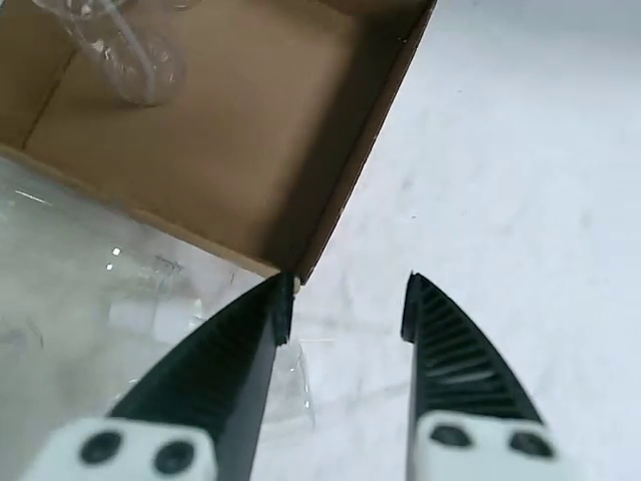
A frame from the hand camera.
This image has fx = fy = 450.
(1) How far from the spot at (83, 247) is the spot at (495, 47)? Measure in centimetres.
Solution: 24.1 centimeters
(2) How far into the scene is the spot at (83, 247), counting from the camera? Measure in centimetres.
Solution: 22.1 centimeters
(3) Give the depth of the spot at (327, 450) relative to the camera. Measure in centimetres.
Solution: 23.1 centimeters
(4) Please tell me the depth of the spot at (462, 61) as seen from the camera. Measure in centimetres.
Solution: 25.0 centimeters
